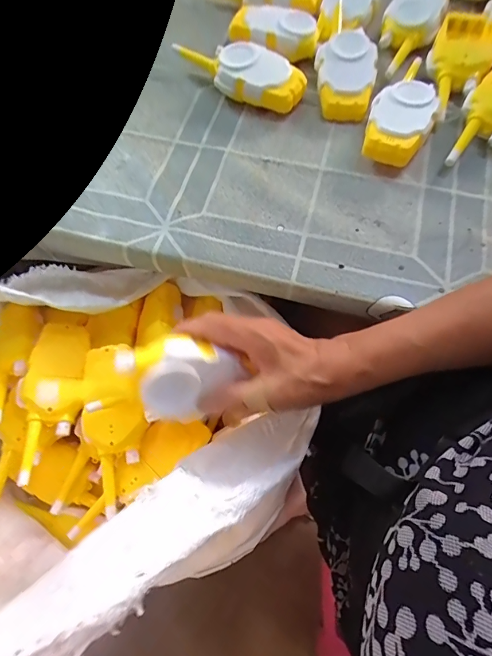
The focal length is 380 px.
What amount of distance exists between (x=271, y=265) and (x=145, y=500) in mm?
222

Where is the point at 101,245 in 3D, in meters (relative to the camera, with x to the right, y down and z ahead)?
(-0.142, -0.081, 0.371)

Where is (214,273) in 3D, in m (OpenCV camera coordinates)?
(-0.031, -0.053, 0.366)

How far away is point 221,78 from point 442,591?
0.465 metres

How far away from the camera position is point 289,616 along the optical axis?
82.7cm

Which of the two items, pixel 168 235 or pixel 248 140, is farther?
pixel 248 140

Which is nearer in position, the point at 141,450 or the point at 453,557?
the point at 453,557

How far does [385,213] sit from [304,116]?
14.8 centimetres

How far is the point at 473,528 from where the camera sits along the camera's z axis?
16.2 cm

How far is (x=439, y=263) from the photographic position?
0.353 m

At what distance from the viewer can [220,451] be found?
30.7 centimetres

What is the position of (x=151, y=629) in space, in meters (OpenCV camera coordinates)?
(-0.197, 0.629, 0.791)

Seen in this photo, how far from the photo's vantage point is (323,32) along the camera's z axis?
1.434ft

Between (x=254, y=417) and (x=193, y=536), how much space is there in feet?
0.328

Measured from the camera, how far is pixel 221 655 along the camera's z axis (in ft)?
2.586

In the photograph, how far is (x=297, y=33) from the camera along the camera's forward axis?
1.362 feet

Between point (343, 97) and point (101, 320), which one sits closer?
point (343, 97)

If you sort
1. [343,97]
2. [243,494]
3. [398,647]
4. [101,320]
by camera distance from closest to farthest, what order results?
[398,647]
[243,494]
[343,97]
[101,320]

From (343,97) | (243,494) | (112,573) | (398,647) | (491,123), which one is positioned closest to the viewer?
(398,647)

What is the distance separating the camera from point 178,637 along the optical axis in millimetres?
793

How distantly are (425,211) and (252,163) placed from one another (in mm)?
182

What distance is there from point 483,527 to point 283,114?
412 millimetres

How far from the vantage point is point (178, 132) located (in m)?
0.412
